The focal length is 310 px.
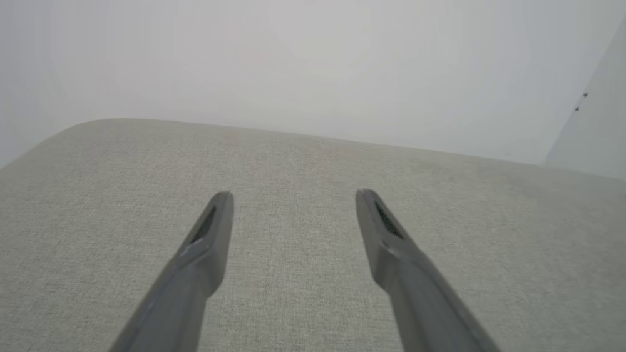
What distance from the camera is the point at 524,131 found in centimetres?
75.8

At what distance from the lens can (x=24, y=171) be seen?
0.340m

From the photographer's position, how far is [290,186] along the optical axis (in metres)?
0.361

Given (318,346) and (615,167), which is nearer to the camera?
(318,346)

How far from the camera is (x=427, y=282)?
2.77 inches

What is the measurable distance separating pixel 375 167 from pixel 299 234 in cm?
18.5

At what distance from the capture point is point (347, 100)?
674 mm

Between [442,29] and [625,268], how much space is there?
0.487m

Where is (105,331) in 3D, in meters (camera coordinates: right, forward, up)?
(-0.138, 0.202, -0.104)

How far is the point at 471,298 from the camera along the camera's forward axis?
0.881ft

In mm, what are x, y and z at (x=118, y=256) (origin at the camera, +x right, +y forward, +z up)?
(-159, 248, -66)

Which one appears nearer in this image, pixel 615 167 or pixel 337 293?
pixel 337 293

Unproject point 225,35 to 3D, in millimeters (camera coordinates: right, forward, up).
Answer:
(-171, 578, 277)

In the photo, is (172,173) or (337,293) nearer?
(337,293)

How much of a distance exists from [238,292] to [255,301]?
0.59 inches

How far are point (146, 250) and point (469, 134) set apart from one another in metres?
0.733

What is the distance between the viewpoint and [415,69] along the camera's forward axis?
0.650 metres

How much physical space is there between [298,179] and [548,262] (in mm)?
270

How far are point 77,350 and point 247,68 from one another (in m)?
0.542

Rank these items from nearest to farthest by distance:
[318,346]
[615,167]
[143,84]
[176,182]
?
[318,346], [176,182], [143,84], [615,167]

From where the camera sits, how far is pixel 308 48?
23.85 inches

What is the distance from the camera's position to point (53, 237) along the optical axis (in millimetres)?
255

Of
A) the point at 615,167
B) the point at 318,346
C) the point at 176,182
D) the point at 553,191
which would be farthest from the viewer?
the point at 615,167
